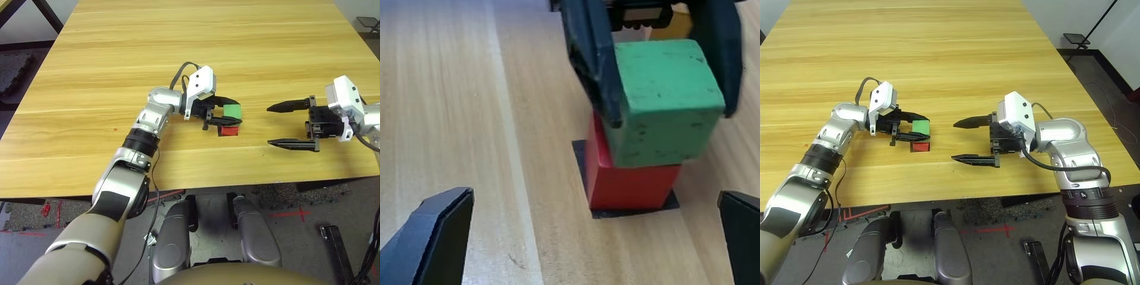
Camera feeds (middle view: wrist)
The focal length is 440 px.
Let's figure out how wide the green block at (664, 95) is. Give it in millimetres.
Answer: Roughly 39 millimetres
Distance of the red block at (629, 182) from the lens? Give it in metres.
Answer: Roughly 0.205 metres
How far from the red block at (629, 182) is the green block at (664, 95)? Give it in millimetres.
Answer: Roughly 50 millimetres
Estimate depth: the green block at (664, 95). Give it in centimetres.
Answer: Roughly 16.8 centimetres
